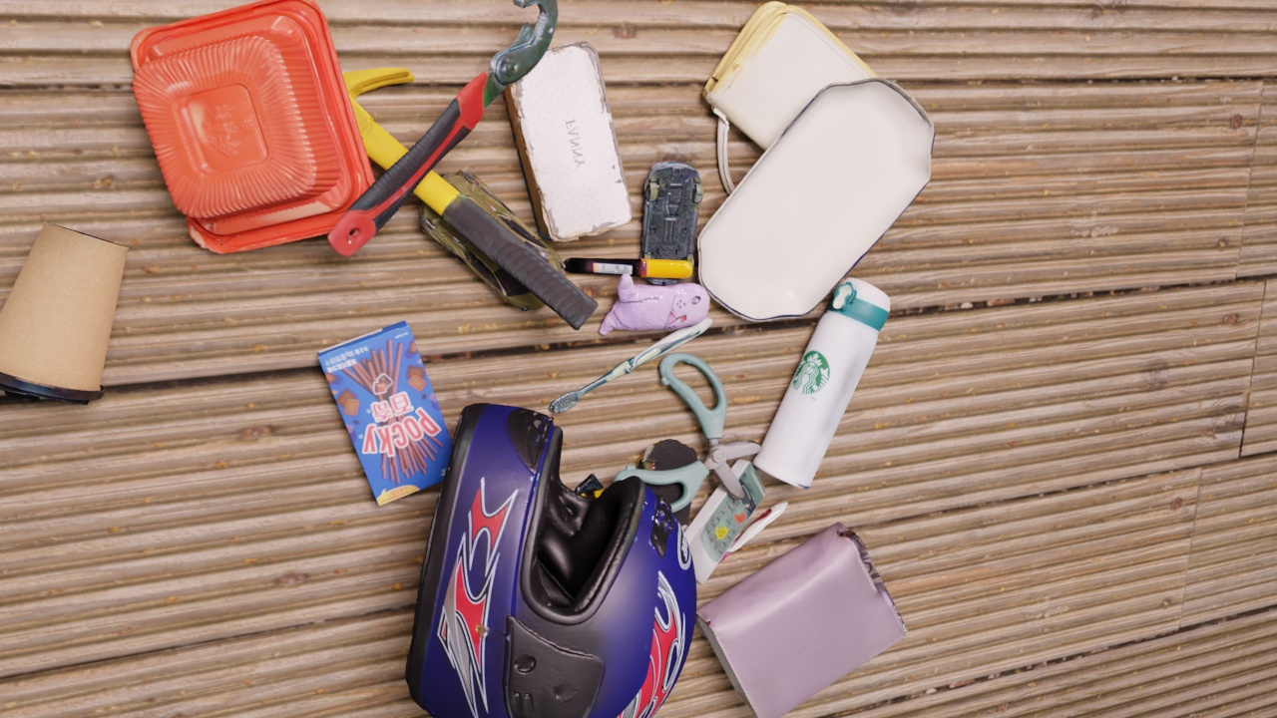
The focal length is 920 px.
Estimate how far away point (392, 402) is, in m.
0.842
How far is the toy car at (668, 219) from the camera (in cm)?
89.6
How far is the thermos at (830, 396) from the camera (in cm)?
97.4
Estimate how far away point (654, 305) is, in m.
0.884
